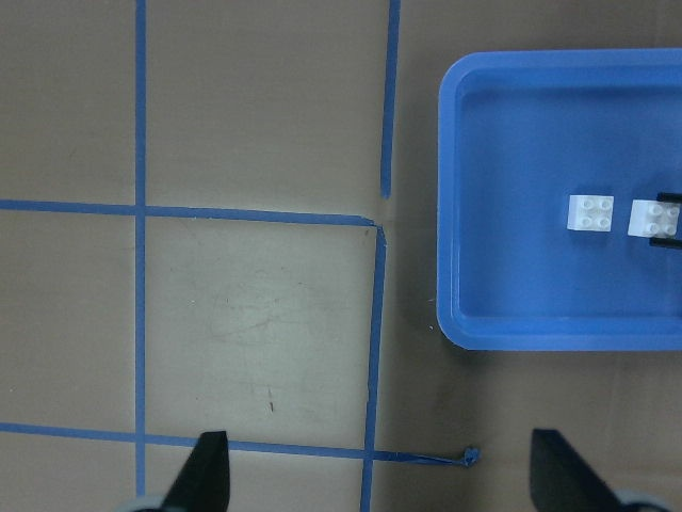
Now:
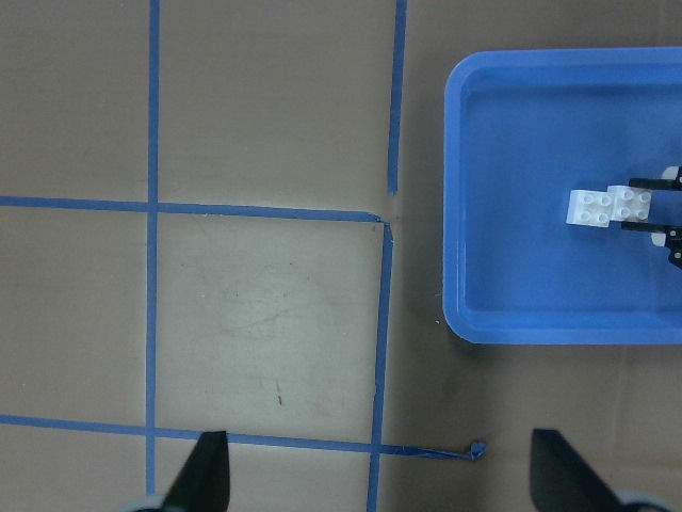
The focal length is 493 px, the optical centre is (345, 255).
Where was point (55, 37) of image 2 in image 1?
[39, 36]
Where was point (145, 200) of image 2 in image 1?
[132, 203]
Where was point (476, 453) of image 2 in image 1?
[470, 460]
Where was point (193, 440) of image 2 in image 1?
[184, 445]
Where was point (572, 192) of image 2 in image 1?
[572, 197]
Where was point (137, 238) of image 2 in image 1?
[125, 242]
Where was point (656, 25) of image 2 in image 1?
[657, 24]
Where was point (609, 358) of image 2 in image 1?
[605, 365]
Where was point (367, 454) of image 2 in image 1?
[359, 461]
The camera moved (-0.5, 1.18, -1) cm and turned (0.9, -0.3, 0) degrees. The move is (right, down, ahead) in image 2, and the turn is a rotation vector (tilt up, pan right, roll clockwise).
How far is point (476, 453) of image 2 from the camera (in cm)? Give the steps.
Match in image 1: (470, 460)
Lens distortion: small
With the camera's turn undone = (470, 460) rotated by (-0.9, 0.3, 0) degrees = (474, 469)
Disparity in y = 469 - 453 = 16 px
Pixels from centre = 469 - 255 = 214 px
Depth = (focal length * move down - pixels from centre * move ahead) / disparity = (493 * 1.18 - 214 * (-1)) / 16 = (581.74 - (-214)) / 16 = 795.74 / 16 = 49.7 cm
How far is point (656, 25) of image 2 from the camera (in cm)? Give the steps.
Match in image 1: (657, 24)
Lens distortion: small
With the camera's turn undone = (657, 24) rotated by (-0.9, 0.3, 0) degrees = (658, 33)
Disparity in y = 33 - 25 = 8 px, too small to triangulate
Depth by eye: about 45.4 cm
